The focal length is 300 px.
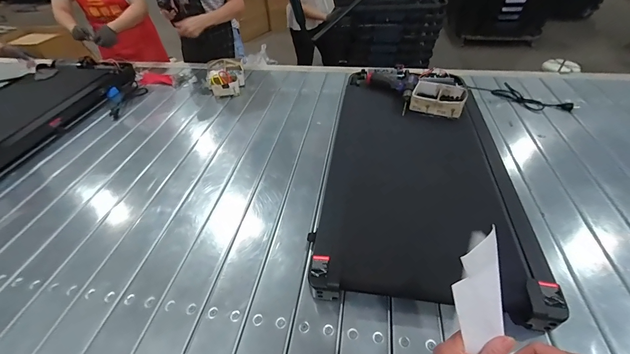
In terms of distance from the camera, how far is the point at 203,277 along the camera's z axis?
0.728 metres

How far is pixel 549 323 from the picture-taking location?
565mm

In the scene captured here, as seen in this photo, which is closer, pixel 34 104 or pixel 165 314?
pixel 165 314

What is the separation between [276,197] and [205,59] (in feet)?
4.690

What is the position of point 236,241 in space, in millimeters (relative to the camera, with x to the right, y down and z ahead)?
(-206, 172, 801)

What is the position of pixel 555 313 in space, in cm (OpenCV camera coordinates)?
(44.5, 25.2, 56.0)

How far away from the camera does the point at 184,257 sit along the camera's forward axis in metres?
0.776

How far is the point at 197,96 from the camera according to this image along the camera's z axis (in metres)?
1.440

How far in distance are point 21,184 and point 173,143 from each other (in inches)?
20.55

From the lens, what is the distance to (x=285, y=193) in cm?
92.3

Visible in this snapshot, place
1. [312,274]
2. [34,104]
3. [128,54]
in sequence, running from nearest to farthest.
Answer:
[312,274] → [34,104] → [128,54]

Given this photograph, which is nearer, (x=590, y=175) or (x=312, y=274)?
(x=312, y=274)

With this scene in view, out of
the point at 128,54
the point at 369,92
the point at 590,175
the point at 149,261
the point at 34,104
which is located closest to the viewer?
the point at 149,261

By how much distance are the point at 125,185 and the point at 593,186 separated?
58.60 inches

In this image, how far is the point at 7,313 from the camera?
686 mm

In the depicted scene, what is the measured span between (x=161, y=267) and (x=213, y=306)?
0.626 ft

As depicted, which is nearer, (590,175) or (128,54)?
(590,175)

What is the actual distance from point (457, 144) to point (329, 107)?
54.9cm

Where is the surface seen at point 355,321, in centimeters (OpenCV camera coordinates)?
(8.4, 30.2, 63.0)

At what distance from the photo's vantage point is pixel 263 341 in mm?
610

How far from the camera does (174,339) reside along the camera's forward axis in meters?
0.620

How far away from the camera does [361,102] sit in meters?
1.235

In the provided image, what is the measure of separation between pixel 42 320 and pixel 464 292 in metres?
0.869
